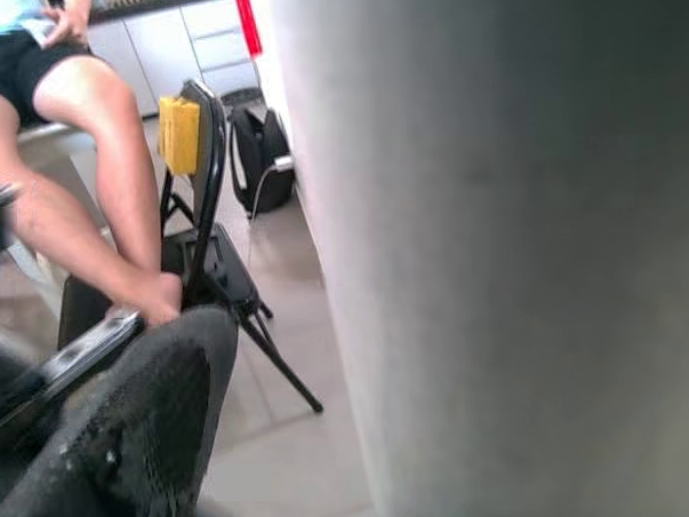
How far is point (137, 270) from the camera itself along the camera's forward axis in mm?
834

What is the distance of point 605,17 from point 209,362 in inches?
4.10

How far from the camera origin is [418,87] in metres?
0.118

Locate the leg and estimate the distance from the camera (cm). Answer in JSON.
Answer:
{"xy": [127, 172], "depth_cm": 84.1}

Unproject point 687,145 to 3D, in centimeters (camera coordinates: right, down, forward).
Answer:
(7.7, -2.5, 10.4)

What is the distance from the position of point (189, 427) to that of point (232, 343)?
0.022 m

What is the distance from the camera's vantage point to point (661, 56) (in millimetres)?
96

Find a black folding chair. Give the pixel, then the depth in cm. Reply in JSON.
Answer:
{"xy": [210, 219], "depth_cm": 86.1}

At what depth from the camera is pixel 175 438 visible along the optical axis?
6.9cm

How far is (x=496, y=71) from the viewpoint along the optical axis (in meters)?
0.108

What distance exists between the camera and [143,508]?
6.5 cm

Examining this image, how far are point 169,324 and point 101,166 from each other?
34.93 inches

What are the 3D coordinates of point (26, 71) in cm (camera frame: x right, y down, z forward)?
(-60.6, -35.7, 87.8)

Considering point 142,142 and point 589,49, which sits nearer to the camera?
point 589,49

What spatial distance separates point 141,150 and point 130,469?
0.893 meters

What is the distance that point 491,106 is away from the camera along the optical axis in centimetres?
11.2

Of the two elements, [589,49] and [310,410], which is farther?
[310,410]

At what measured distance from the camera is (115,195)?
83.9 centimetres

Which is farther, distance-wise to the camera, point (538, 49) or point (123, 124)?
point (123, 124)
